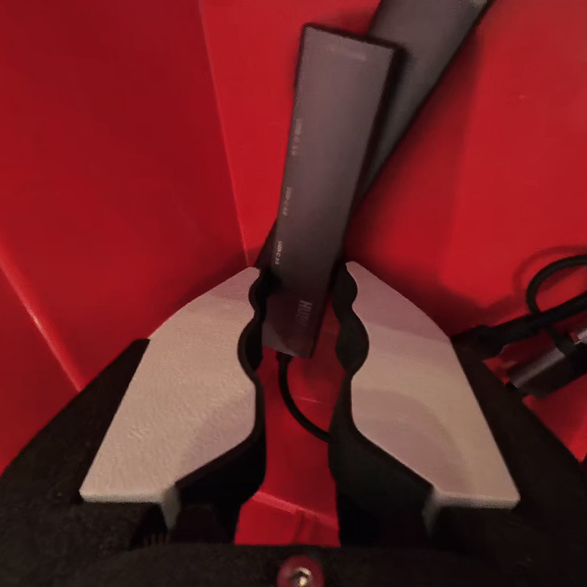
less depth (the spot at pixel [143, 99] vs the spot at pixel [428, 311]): spot at pixel [143, 99]
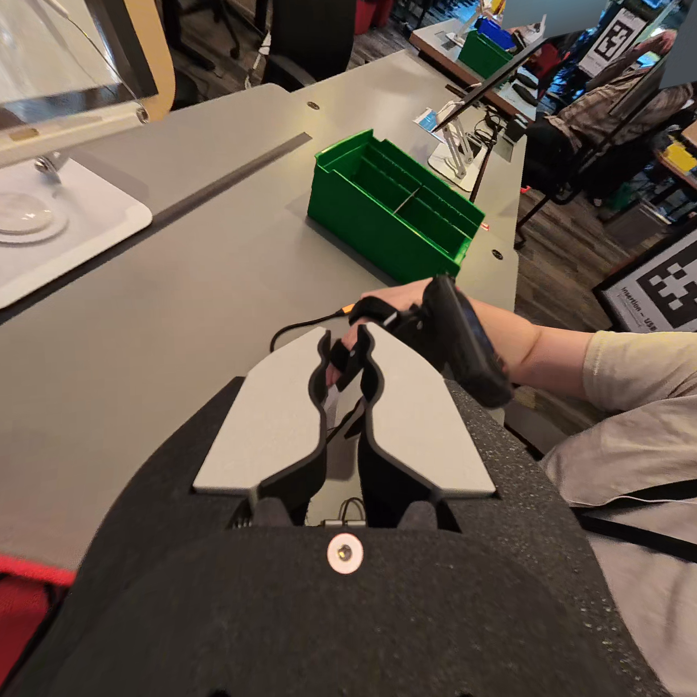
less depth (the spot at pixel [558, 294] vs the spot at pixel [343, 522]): spot at pixel [343, 522]
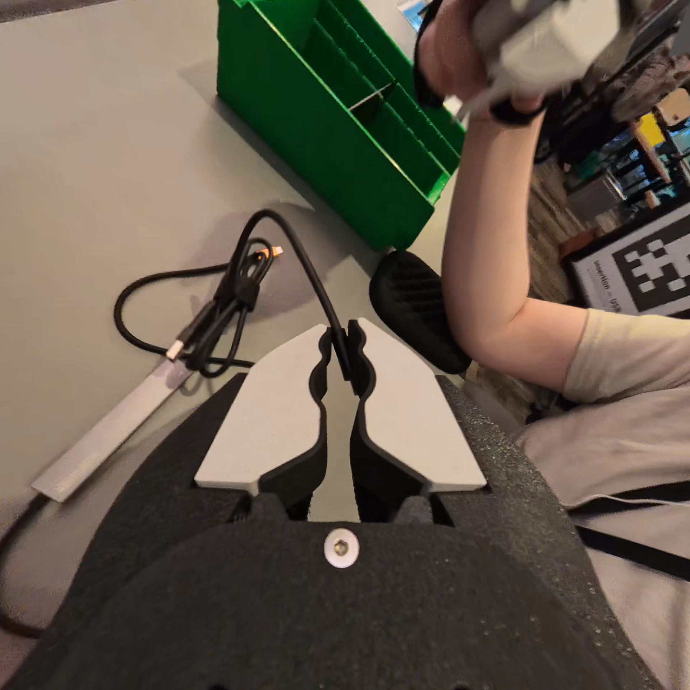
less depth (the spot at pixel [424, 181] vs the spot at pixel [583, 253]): spot at pixel [424, 181]
